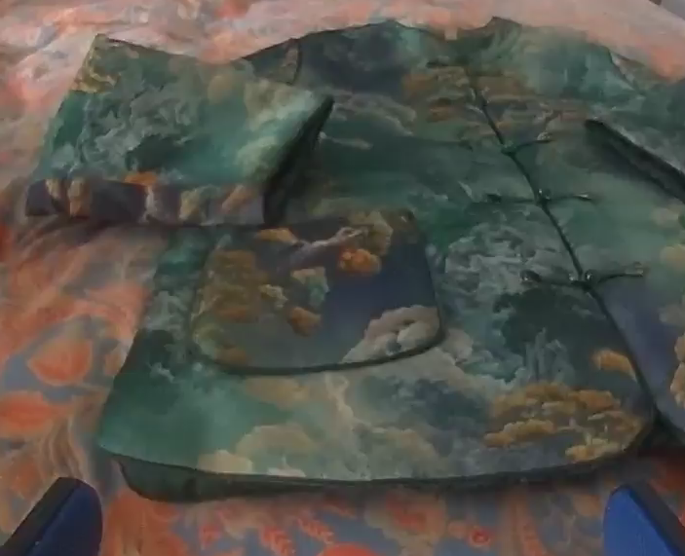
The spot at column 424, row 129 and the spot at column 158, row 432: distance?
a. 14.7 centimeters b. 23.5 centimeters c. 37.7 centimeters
c.
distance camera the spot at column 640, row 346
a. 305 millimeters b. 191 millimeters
a.
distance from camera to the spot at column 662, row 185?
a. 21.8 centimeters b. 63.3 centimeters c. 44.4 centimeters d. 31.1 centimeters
c.
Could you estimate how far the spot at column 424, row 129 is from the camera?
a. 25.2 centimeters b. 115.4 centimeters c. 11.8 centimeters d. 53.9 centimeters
d.
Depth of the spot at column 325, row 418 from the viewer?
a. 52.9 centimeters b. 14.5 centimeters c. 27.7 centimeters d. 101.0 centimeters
c.
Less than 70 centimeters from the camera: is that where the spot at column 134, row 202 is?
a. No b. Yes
b.
